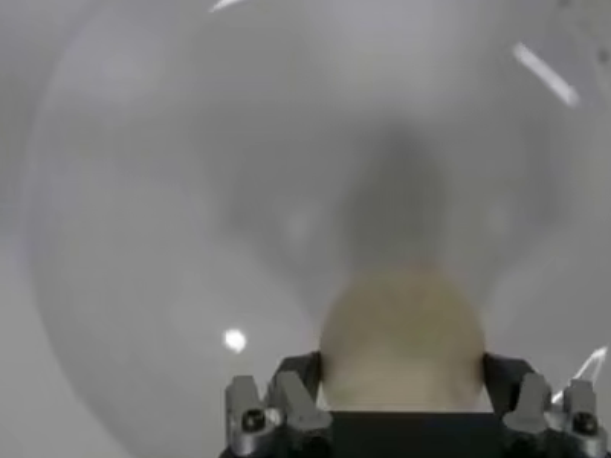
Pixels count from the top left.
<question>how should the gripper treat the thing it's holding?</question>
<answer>keep a gentle but steady grip, since the round object could slip or get bruised if squeezed too hard.</answer>
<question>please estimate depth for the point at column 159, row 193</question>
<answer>0.274 m</answer>
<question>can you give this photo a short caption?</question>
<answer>a robot gripper holds a pale, round object over a shiny, whitish-grey surface.</answer>
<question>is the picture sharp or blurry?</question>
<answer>pretty blurry, with a few bright glints</answer>
